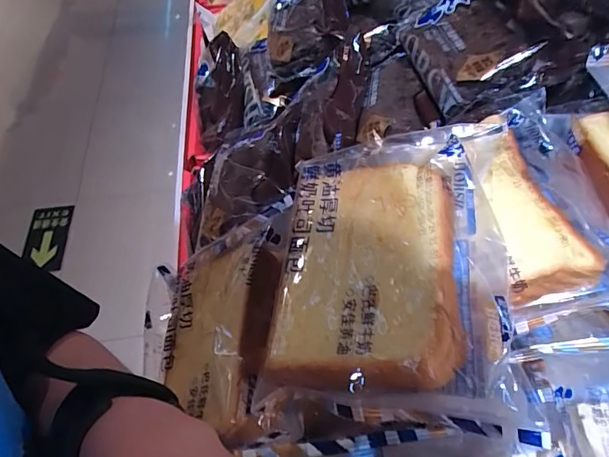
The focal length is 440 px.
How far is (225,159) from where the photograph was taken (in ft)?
1.17

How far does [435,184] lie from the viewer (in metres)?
0.21

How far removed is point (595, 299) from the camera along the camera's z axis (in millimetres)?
190

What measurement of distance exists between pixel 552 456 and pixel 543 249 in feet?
0.29

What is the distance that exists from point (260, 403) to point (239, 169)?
189 mm

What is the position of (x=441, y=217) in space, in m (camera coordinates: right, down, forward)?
(0.062, -0.005, 0.200)

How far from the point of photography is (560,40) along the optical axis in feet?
0.86

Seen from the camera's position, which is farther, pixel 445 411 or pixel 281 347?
pixel 281 347

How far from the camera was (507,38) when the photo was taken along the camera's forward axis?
0.28m

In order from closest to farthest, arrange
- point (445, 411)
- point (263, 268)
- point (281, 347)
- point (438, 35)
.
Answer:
point (445, 411) → point (281, 347) → point (263, 268) → point (438, 35)

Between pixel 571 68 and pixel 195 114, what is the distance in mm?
349

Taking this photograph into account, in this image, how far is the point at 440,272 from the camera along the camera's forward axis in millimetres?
185

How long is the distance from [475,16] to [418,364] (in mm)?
264

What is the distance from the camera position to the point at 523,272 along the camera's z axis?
0.20m

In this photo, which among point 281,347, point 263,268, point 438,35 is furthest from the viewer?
point 438,35

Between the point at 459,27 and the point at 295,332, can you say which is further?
the point at 459,27

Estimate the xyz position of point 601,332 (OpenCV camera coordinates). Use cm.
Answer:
(12.5, 4.4, 18.6)

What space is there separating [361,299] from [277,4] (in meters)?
0.37

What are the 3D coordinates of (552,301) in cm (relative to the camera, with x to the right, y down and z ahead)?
(11.0, 3.2, 19.7)

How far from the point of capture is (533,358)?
18.9cm

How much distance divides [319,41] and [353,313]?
0.29 meters

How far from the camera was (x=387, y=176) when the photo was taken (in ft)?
0.75

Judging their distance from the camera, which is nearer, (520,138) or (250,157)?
(520,138)
